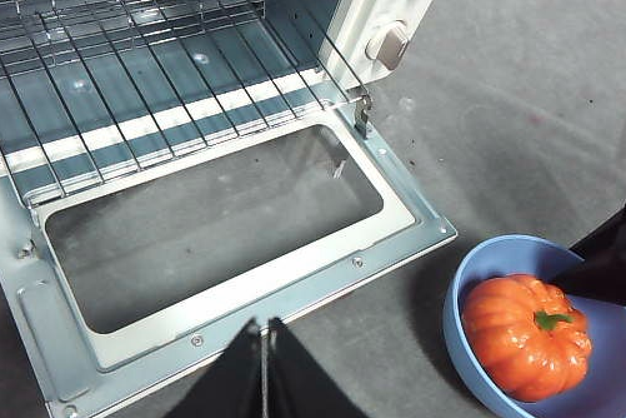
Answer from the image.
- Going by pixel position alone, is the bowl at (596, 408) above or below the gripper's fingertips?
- below
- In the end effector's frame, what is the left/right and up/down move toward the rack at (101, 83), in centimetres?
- left 13.0 cm / up 0.0 cm
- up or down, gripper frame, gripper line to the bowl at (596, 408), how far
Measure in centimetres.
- down 18.7 cm
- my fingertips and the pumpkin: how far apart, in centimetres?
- roughly 29.6 cm
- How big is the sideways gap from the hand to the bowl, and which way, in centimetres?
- right 21.5 cm
